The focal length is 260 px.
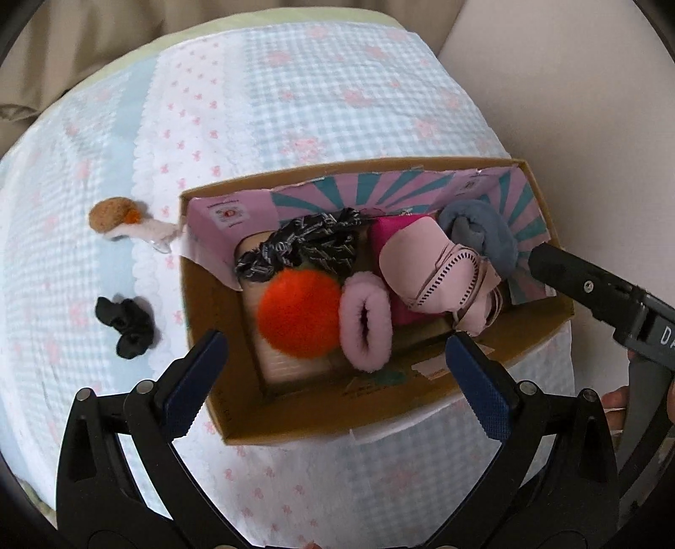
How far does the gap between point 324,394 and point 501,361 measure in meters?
0.140

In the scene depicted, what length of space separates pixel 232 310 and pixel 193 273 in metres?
0.059

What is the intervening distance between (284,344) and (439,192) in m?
0.189

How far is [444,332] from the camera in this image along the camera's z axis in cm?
24.9

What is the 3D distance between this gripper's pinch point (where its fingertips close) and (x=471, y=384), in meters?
0.072

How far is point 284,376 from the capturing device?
22.1 cm

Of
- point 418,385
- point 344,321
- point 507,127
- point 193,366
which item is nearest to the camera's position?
point 193,366

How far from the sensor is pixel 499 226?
204mm

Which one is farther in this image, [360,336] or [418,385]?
[360,336]

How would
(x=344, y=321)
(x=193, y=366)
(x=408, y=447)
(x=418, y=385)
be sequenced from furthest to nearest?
(x=408, y=447)
(x=344, y=321)
(x=418, y=385)
(x=193, y=366)

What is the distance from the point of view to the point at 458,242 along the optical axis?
213 mm

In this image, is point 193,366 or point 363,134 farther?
point 363,134

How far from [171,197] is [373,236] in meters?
0.234

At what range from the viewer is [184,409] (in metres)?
0.066

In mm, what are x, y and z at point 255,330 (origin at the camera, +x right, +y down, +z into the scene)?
(-77, 66, 225)

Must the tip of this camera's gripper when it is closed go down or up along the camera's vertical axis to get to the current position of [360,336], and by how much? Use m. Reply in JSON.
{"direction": "down", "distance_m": 0.024}

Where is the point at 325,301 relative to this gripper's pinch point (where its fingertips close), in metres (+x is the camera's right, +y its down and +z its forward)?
(-0.009, -0.003, 0.061)

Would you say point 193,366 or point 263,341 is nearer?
point 193,366

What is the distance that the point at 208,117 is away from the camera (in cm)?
28.2

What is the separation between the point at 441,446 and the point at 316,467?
0.138 meters

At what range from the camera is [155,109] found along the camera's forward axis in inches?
10.87

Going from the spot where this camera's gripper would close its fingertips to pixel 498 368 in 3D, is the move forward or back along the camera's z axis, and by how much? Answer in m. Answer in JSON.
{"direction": "back", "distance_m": 0.056}

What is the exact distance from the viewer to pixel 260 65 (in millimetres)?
314

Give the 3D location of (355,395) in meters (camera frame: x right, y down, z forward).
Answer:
(0.013, 0.100, 0.173)

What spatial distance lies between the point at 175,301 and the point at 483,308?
0.956 feet

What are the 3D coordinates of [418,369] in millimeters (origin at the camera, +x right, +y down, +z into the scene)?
(64, 88, 187)

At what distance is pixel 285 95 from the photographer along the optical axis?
302mm
